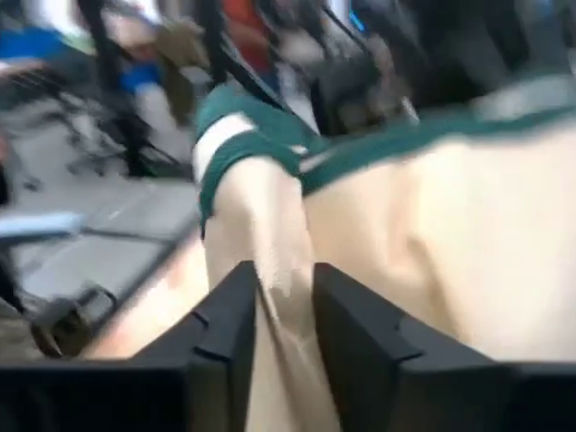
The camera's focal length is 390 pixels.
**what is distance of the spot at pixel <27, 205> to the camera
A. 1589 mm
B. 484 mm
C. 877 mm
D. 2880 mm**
D. 2880 mm

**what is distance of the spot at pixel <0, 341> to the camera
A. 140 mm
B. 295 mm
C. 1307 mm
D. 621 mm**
D. 621 mm

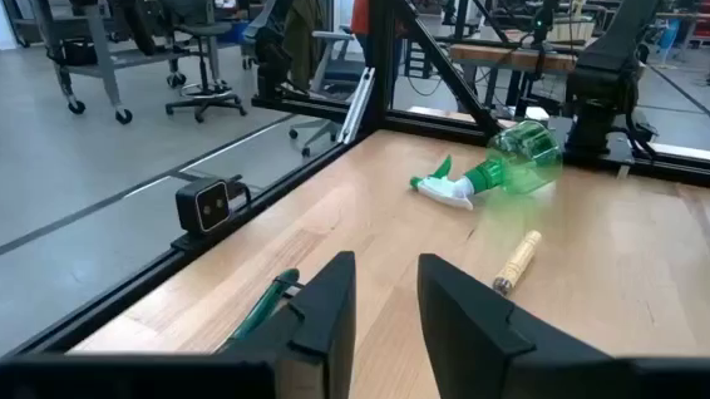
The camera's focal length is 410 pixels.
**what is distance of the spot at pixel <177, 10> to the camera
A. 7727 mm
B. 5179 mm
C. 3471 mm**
C. 3471 mm

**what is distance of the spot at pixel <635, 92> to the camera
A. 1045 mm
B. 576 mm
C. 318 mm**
B. 576 mm

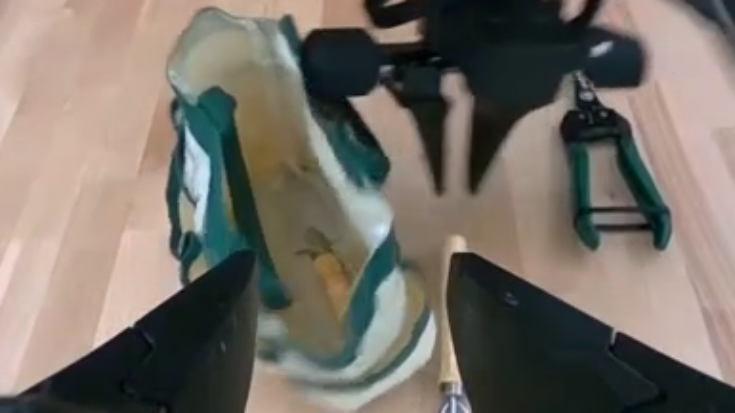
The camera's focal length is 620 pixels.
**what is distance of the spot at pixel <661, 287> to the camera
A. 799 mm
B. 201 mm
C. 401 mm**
C. 401 mm

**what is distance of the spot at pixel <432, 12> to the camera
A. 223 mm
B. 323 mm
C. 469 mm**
B. 323 mm

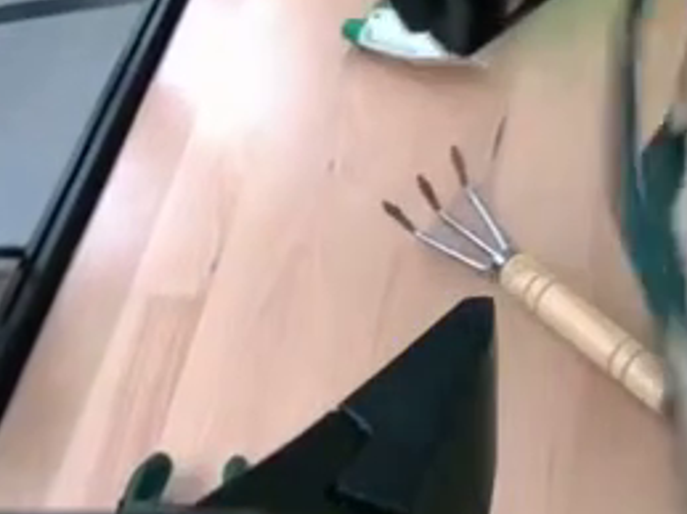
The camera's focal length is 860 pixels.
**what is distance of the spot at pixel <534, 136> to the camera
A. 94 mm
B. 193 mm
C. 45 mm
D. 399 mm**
D. 399 mm

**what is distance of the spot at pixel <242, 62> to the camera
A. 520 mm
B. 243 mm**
A. 520 mm

